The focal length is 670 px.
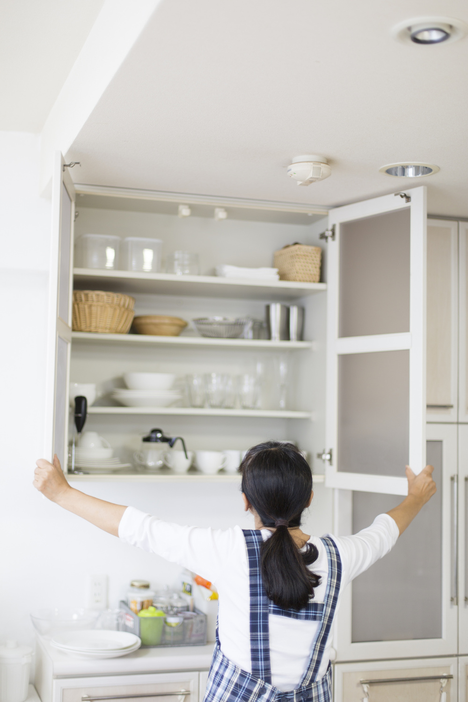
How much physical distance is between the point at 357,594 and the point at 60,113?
2170 mm

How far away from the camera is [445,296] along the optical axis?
2.84 meters

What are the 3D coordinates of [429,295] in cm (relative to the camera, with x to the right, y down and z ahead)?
(83, -24, 283)

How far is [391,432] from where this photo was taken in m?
2.46

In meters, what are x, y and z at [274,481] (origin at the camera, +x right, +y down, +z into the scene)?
(0.10, 0.30, 1.56)

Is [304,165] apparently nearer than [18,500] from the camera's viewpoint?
Yes

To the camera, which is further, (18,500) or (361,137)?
(18,500)

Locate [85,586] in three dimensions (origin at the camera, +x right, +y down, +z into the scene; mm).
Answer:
(-601, 955, 2713)

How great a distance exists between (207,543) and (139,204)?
160cm

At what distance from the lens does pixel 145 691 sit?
7.68ft

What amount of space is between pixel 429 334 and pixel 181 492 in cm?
125

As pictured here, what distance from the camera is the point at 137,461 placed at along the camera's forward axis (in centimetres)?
272

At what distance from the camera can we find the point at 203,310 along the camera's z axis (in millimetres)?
3016

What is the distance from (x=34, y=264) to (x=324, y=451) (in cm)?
138

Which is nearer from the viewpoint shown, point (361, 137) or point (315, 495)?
point (361, 137)

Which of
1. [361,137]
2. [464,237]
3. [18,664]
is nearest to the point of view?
[361,137]

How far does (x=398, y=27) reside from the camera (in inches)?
53.9

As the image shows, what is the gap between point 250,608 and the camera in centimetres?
151

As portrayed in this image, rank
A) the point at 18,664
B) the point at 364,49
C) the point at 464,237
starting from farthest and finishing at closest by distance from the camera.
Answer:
the point at 464,237 → the point at 18,664 → the point at 364,49

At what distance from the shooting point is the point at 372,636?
8.87 ft

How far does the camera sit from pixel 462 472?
2803 mm

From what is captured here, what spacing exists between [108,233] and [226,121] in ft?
3.74

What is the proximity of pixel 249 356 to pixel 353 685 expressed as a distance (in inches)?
55.4
